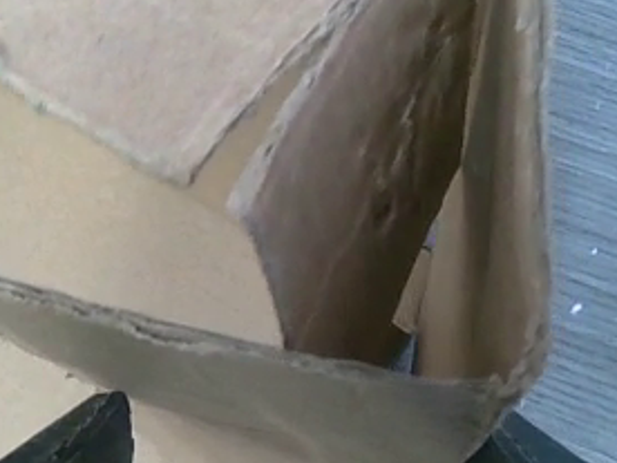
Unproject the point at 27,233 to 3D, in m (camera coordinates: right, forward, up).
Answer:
(-0.093, 0.291, -0.001)

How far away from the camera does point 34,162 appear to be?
29.6cm

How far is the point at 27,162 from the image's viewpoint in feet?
0.97

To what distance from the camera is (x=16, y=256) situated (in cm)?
29.0

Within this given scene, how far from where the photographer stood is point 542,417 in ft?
0.82

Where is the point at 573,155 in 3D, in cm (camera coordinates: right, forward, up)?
(7.9, 26.4, 2.2)

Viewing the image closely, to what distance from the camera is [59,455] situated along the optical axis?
0.364ft

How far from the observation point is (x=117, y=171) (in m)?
0.29

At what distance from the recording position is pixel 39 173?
11.63 inches

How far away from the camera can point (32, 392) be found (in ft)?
0.92

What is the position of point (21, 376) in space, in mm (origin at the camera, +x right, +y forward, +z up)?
(-94, 282, -47)

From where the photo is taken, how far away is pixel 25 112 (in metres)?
0.30
